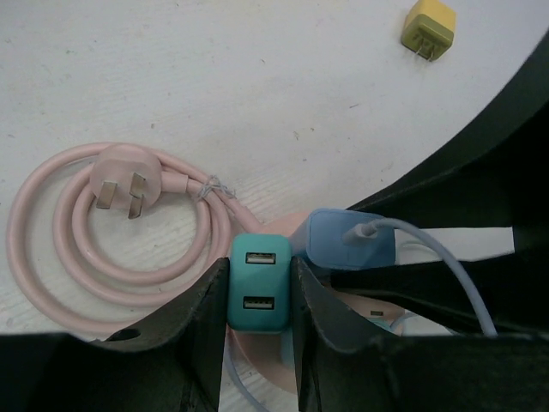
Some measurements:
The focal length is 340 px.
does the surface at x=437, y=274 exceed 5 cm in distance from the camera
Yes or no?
Yes.
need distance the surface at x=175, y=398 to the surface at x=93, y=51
23.5 cm.
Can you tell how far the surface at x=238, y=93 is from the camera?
24.6 cm.
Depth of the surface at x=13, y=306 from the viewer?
16.9 cm.
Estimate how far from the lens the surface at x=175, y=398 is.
6.1 cm.
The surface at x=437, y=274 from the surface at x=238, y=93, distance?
19.1 cm.
